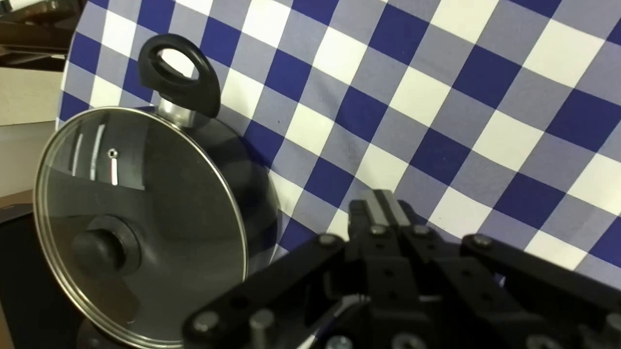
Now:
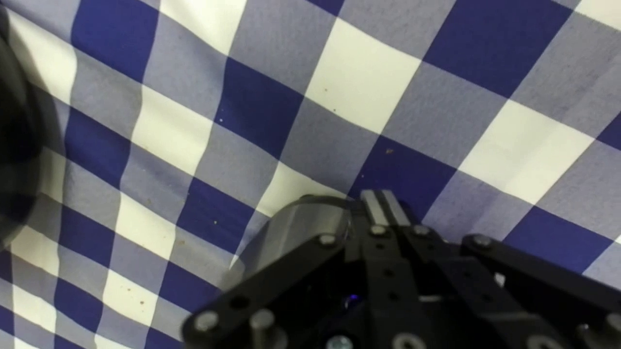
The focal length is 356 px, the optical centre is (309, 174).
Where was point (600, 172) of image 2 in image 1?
[596, 270]
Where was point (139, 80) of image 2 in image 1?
[337, 207]
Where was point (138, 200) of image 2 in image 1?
hidden
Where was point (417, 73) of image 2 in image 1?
[492, 214]
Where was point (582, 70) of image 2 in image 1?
[577, 219]
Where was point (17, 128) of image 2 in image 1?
[271, 230]
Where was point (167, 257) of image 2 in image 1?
hidden
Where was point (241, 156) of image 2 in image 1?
hidden
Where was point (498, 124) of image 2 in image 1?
[537, 242]
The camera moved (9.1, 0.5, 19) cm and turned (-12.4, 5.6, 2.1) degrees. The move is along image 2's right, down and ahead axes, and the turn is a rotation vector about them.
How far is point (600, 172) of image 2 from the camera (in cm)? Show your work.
In image 1: (596, 270)
Lens distortion: small
With the camera's turn undone = (596, 270) rotated by (12.4, -5.6, -2.1) degrees = (537, 178)
Disparity in x = 537 - 600 = -63 px
Pixels from centre = 537 - 309 = 228 px
Depth = (focal length * move right - pixels from centre * move ahead) / disparity = (356 * 9.1 - 228 * 19) / (-63) = (3239.6 - 4332) / (-63) = -1092.4 / (-63) = 17.3 cm
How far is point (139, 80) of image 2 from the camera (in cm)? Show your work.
In image 1: (337, 207)
Lens distortion: small
With the camera's turn undone = (337, 207) rotated by (12.4, -5.6, -2.1) degrees = (302, 129)
Disparity in x = 302 - 139 = 163 px
Pixels from centre = 302 - 309 = -7 px
Depth = (focal length * move right - pixels from centre * move ahead) / disparity = (356 * 9.1 - (-7) * 19) / 163 = (3239.6 - (-133)) / 163 = 3372.6 / 163 = 20.7 cm
